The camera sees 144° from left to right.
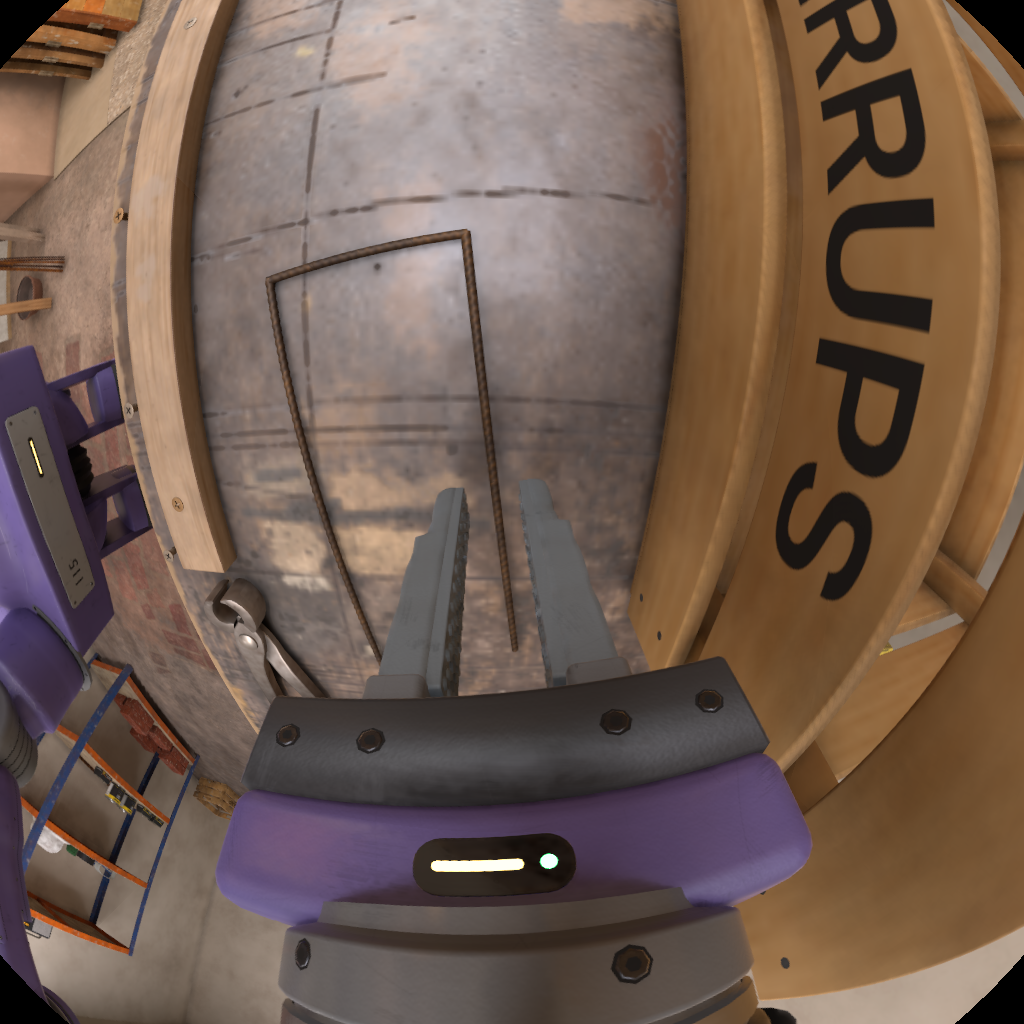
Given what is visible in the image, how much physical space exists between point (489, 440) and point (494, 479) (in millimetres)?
19

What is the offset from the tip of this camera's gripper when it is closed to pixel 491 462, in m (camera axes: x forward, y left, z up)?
(0.010, 0.001, 0.018)

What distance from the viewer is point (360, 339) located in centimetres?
15.4

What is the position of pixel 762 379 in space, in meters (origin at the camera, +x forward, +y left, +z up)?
(0.099, -0.073, 0.039)

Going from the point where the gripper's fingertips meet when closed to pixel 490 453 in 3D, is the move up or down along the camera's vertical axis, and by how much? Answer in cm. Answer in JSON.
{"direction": "up", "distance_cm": 2.1}

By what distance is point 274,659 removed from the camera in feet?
0.730

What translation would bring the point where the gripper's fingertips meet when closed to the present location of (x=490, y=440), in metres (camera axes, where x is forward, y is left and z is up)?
(0.006, 0.002, 0.027)

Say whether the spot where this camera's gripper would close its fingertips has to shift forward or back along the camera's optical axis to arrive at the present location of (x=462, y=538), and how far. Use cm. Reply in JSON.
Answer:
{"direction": "back", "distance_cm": 3.3}

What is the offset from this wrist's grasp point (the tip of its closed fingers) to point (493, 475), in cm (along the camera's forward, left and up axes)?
(1.3, 0.1, 1.2)

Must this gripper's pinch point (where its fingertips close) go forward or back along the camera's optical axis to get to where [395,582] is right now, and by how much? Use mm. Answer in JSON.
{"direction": "forward", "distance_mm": 42}

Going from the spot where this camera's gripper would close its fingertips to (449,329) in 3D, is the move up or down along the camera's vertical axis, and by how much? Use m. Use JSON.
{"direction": "up", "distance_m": 0.071}

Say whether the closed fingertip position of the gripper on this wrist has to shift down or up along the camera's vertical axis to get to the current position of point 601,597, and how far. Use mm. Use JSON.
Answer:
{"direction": "down", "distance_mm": 52}

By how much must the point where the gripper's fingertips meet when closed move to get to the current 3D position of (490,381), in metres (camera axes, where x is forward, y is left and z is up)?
(-0.002, 0.001, 0.051)

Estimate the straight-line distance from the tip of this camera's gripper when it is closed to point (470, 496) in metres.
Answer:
0.025

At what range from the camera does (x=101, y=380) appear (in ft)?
1.130

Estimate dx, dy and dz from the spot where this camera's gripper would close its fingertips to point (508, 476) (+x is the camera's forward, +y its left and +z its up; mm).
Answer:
(18, -6, 12)

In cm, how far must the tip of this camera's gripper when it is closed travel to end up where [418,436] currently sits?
4.5

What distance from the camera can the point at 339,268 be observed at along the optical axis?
13.8 cm
